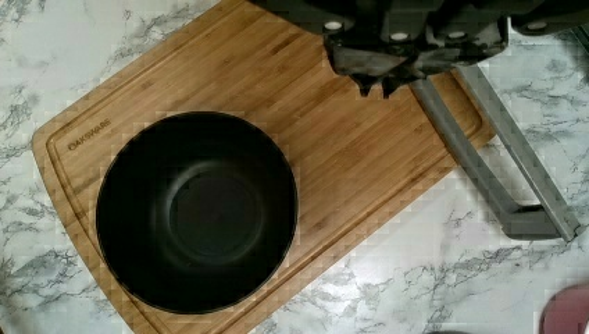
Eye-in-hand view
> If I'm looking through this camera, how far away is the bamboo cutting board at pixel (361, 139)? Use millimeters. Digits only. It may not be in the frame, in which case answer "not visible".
432
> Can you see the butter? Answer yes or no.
no
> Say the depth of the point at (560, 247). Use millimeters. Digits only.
420
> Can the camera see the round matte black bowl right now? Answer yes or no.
yes
